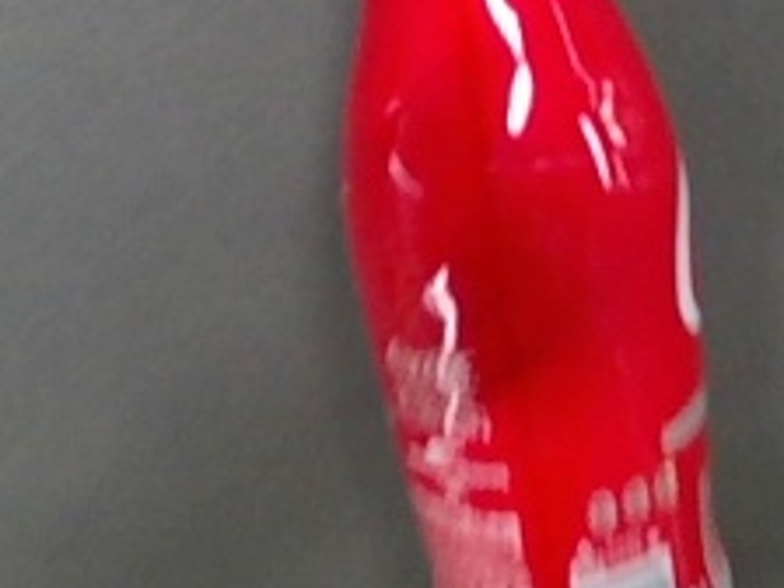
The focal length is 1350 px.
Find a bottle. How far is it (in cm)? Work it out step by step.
Pixel: (512, 148)
Endpoints: (351, 254), (688, 216)
Size in pixels = √((688 − 351)² + (254 − 216)²) = 339 px
Physical size ≈ 4.9 cm
Depth = focal length × physical size / size in pixels = 1350 × 4.9 / 339 = 19.5 cm
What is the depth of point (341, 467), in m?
0.243
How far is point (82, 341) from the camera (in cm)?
23.0
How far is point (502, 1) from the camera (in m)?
0.177
